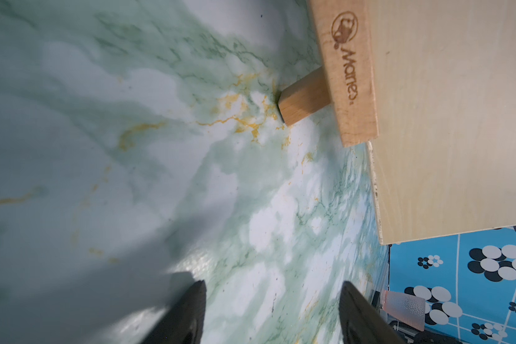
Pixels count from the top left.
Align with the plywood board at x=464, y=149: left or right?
right
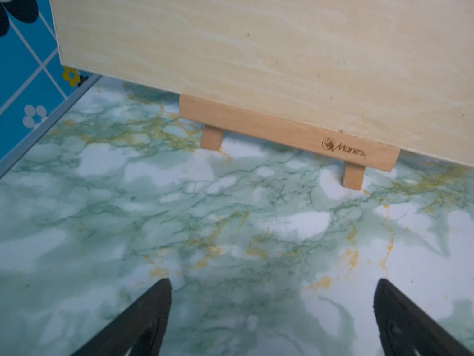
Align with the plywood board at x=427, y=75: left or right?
right
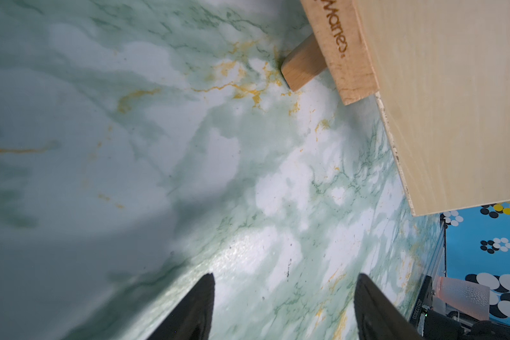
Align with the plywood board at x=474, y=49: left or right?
right
